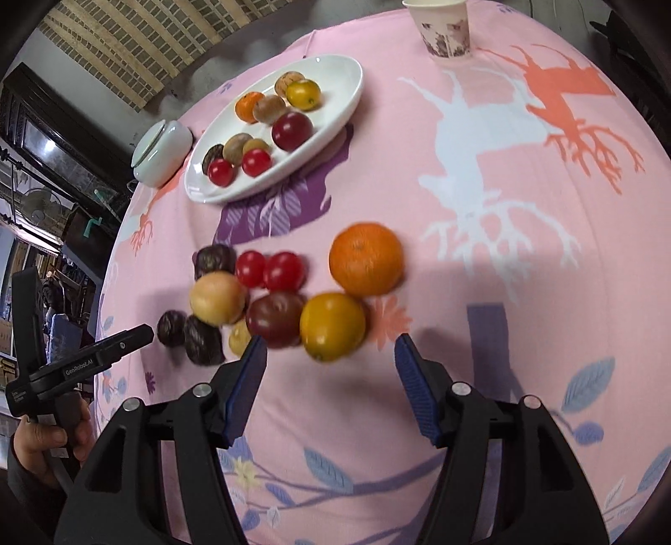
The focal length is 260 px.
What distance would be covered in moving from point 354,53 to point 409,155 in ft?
0.780

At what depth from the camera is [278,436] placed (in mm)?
157

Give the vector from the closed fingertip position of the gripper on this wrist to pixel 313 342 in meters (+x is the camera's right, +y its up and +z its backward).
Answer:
(-0.011, -0.001, -0.008)

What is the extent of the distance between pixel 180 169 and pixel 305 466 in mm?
473

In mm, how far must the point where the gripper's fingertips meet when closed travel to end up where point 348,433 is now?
65

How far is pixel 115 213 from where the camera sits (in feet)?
3.739

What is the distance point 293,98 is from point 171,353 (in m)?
0.317

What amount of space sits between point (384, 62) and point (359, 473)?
1.346ft

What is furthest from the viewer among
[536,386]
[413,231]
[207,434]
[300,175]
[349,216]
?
[300,175]

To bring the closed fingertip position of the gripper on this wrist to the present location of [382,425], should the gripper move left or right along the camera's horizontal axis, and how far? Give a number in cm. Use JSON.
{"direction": "right", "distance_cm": 2.9}

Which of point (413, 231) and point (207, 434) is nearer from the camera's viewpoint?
point (207, 434)

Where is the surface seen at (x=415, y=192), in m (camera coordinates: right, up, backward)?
(0.060, 0.059, -0.173)

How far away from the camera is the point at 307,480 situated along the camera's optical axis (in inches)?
5.41

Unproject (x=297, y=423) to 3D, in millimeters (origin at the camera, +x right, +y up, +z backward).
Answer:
(-24, -102, -155)

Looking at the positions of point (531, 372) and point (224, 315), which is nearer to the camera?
point (531, 372)

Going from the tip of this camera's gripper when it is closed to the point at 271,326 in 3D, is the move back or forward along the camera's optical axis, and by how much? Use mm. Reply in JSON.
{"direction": "forward", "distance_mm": 23}

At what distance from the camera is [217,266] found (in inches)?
8.43

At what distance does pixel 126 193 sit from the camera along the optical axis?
1.055 m

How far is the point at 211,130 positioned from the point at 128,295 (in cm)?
29.2

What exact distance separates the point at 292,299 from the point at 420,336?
83 mm

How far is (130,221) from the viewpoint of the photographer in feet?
1.345

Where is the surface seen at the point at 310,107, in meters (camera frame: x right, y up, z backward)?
(-0.025, 0.192, -0.252)

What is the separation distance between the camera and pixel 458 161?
0.535ft

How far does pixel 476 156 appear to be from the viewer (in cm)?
15.6

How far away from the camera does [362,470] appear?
12.7cm

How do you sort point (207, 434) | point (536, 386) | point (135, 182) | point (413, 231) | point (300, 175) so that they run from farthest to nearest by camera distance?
point (135, 182) > point (300, 175) > point (413, 231) > point (536, 386) > point (207, 434)

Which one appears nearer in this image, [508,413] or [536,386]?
[508,413]
